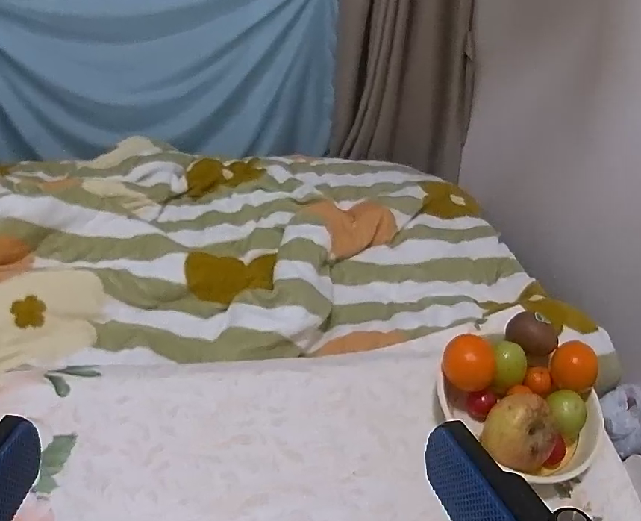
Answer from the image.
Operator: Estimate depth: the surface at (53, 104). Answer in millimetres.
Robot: 1308 millimetres
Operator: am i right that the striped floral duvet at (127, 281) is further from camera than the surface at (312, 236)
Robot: No
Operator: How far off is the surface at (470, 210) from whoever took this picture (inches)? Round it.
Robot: 48 inches
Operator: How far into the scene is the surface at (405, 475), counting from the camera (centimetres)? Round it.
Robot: 37 centimetres
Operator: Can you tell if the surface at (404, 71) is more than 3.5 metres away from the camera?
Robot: No
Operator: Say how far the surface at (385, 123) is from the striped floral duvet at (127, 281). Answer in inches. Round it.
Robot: 41 inches
